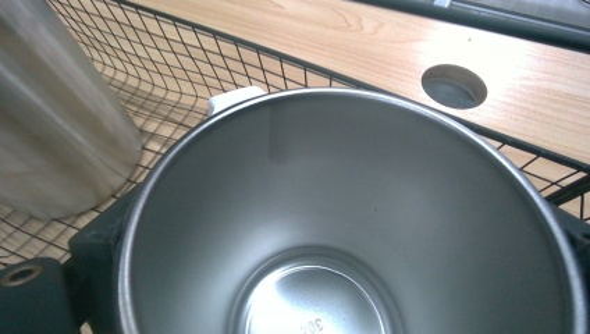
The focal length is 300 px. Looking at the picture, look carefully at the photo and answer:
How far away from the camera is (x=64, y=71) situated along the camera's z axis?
140mm

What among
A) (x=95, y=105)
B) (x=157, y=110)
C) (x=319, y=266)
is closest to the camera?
(x=319, y=266)

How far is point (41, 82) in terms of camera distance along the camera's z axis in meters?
0.132

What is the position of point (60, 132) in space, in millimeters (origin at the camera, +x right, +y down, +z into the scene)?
(-116, -17, 149)

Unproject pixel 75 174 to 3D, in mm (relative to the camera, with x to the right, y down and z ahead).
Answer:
(-121, 4, 167)

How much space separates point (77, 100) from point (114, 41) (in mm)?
160

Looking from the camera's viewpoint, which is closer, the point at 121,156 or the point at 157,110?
the point at 121,156

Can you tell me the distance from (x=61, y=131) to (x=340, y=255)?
14.6 cm

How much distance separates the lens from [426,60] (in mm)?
256

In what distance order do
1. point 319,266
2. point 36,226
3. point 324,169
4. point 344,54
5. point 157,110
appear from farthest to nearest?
point 344,54, point 157,110, point 36,226, point 319,266, point 324,169

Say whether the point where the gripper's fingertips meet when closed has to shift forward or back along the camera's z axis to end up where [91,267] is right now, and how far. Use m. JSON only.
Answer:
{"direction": "back", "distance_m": 0.052}

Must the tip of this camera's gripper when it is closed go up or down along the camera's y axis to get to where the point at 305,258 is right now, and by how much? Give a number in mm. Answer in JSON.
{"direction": "down", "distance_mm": 30}

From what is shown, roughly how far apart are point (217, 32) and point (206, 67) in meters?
0.107

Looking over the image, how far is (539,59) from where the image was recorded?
254mm

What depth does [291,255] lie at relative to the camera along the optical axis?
119mm

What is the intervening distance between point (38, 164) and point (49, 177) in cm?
1.0

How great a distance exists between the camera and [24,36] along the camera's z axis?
121mm

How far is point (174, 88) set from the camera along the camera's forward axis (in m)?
0.244

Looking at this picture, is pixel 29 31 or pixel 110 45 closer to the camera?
pixel 29 31

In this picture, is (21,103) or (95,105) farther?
(95,105)

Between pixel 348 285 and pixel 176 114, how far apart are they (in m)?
0.178

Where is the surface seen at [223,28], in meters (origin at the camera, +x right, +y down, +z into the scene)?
(-0.067, -0.130, 0.284)

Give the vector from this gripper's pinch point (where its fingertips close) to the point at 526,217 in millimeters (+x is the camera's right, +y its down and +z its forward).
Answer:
(43, 5, -45)

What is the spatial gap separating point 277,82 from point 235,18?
0.332ft

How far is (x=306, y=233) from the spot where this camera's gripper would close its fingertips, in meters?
0.019

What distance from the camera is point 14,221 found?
0.185 meters

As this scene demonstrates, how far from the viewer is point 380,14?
29.0 cm
